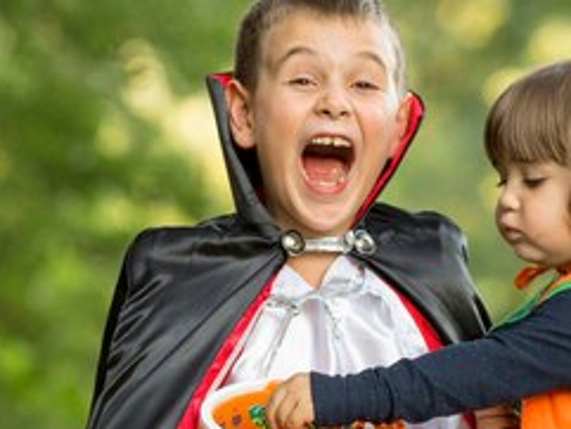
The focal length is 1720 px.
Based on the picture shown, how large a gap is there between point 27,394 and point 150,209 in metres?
1.41

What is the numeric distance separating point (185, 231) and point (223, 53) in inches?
156

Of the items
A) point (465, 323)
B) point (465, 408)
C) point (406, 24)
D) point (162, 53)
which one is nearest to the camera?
point (465, 408)

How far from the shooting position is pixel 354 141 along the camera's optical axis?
10.5 ft

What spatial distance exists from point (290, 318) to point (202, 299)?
0.58 ft

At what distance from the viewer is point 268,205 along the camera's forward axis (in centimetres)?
336

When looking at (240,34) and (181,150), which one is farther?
(181,150)

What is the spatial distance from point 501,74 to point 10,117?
1691cm

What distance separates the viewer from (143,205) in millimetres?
7619

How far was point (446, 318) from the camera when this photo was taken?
3363 mm

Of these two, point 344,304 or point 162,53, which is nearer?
point 344,304

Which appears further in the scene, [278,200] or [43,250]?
[43,250]

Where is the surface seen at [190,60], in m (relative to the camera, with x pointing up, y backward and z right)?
(0.64, -7.17, -0.39)

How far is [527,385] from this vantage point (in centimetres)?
292

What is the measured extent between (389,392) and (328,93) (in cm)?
62

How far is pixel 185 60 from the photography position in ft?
23.5

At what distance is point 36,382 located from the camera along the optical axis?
28.2ft

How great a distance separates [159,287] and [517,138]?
720 mm

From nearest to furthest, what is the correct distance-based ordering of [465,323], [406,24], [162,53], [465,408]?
[465,408] → [465,323] → [162,53] → [406,24]

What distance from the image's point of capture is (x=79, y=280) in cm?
924

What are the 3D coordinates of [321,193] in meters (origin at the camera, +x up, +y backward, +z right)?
(0.04, -3.23, 0.07)

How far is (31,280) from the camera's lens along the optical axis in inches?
322

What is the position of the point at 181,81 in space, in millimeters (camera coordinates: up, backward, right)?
(548, -7153, -429)
